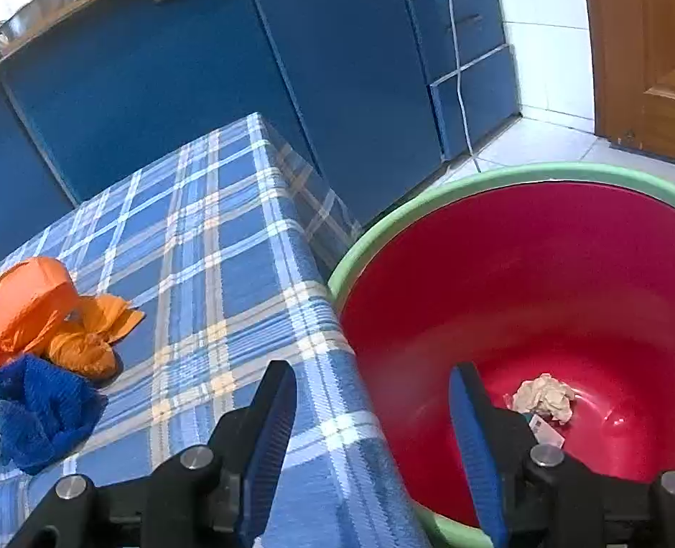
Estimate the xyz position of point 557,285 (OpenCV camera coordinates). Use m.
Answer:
(0.175, 0.010, 0.322)

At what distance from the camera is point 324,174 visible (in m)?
0.97

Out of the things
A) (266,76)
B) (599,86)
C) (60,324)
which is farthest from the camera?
(599,86)

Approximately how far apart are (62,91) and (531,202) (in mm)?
701

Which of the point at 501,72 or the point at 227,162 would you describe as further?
the point at 501,72

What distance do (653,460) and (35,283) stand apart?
470 mm

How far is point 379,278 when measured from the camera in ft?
0.93

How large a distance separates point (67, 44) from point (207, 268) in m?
0.57

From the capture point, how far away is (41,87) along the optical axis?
1.798 feet

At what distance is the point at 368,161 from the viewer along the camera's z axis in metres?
1.03

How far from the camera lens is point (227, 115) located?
0.78 m

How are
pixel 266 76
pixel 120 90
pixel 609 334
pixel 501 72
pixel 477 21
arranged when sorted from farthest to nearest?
pixel 501 72, pixel 477 21, pixel 266 76, pixel 120 90, pixel 609 334

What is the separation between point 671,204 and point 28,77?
81.5 cm

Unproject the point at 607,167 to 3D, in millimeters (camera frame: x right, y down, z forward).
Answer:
(173, -68, 240)

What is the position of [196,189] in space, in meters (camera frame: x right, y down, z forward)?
(-0.127, -0.075, 0.377)

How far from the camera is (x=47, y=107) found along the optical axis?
0.57 meters

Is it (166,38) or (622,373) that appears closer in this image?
(622,373)

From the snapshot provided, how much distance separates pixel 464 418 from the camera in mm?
99

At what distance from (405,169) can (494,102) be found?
403 mm

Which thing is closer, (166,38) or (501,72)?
(166,38)

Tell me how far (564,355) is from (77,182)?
2.479 feet

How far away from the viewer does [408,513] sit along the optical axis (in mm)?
134

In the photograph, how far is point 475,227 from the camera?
30.0 cm
